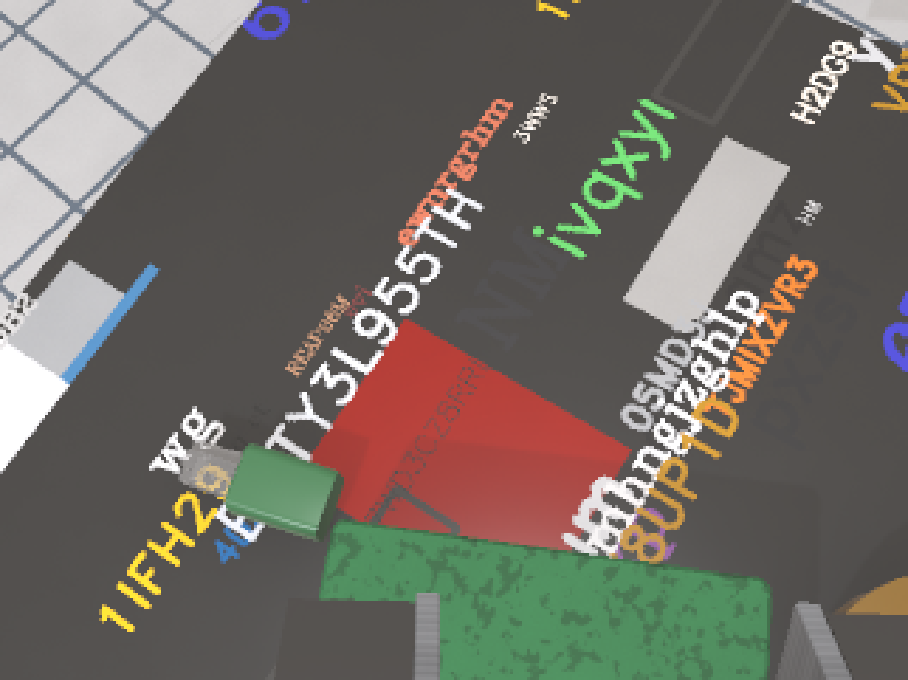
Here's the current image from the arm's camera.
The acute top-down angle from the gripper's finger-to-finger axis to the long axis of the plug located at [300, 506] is 17 degrees.
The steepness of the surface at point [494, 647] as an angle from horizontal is 0 degrees.
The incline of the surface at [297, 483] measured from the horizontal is 1 degree.
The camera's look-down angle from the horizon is 69 degrees.
